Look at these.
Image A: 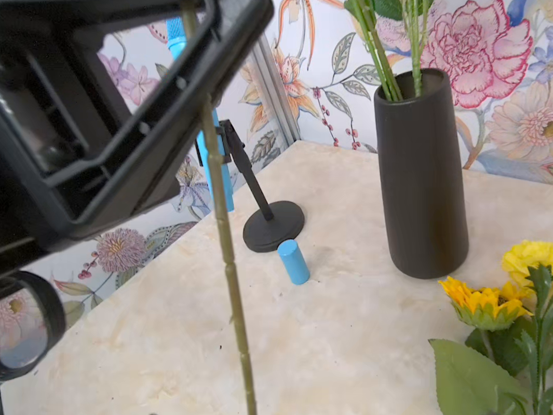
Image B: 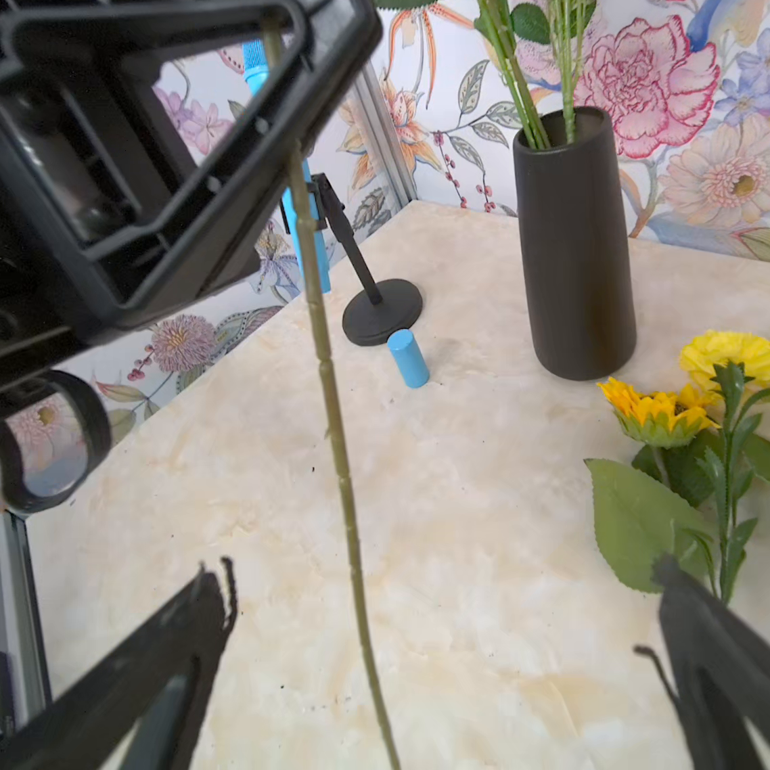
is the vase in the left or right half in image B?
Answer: right
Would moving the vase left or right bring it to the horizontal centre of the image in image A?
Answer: left
